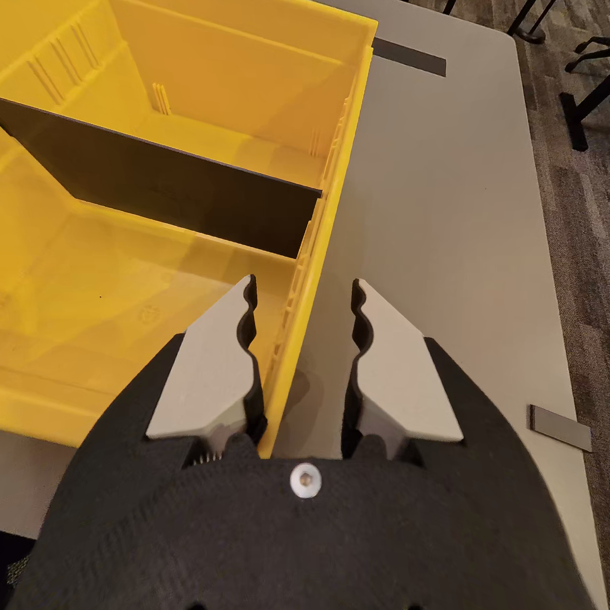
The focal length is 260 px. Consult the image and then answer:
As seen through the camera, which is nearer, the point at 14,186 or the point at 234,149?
the point at 14,186

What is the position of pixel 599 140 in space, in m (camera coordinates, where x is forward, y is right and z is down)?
(1.627, 1.869, -1.045)

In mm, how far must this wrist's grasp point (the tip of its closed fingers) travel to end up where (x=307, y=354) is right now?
63

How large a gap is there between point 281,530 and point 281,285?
169mm

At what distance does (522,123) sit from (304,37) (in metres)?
0.328

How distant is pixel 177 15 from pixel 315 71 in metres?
0.109

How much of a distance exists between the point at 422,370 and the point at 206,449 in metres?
0.064

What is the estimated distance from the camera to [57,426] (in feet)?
0.361

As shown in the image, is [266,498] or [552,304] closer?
[266,498]

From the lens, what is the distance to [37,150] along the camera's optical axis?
0.533 ft

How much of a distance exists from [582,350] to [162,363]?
1514 millimetres

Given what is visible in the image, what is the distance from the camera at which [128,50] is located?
21.4 centimetres

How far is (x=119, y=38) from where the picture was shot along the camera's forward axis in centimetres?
20.7

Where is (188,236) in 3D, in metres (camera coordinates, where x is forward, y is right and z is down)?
(0.208, -0.094, -0.056)

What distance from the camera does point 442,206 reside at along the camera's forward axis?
10.41 inches

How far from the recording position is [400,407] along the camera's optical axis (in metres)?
0.068

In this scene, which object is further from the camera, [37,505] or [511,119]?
[511,119]

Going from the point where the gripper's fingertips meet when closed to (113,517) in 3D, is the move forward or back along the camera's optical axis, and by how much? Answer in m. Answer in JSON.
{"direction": "back", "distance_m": 0.105}

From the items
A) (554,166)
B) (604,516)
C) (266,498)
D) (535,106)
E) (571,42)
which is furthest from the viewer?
(571,42)

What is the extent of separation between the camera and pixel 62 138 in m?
0.149

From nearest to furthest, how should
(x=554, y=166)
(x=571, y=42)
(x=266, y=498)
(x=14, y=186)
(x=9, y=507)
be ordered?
(x=266, y=498)
(x=9, y=507)
(x=14, y=186)
(x=554, y=166)
(x=571, y=42)

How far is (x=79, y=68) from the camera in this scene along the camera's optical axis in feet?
0.611

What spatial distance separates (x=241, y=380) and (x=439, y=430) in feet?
0.175

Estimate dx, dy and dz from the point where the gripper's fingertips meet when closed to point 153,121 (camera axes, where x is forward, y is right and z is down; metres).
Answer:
(0.095, -0.147, -0.163)

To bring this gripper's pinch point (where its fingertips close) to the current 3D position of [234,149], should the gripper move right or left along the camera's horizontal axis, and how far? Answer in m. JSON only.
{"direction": "left", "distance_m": 0.068}

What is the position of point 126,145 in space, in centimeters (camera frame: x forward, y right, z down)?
(14.5, -10.1, -9.0)

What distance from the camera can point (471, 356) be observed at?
0.205m
